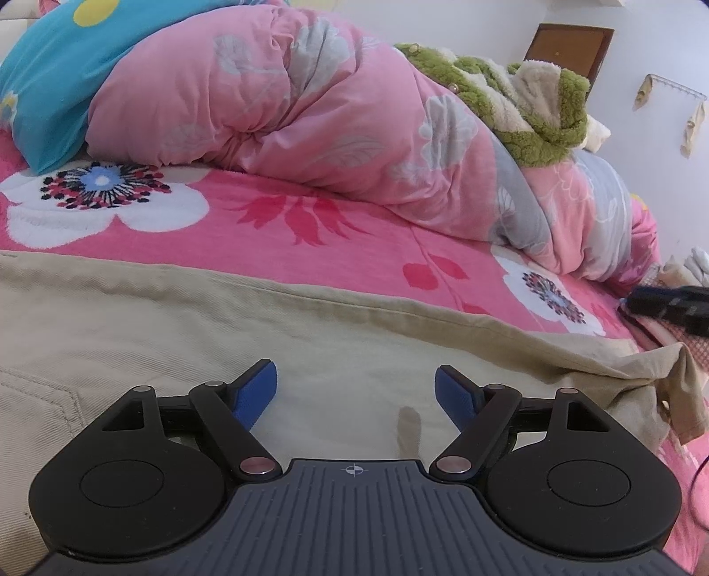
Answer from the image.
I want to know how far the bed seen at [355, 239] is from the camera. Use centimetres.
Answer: Looks like 33.8 cm.
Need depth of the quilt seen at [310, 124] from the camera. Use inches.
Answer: Close to 12.6 in.
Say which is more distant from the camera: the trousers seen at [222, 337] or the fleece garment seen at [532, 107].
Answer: The farther one is the fleece garment.
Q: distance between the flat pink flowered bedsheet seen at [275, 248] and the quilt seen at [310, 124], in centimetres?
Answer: roughly 15.1 cm
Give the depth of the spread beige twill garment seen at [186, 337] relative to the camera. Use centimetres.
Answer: 14.0 cm.
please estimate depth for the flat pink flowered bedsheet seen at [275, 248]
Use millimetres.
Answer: Roughly 270 mm.
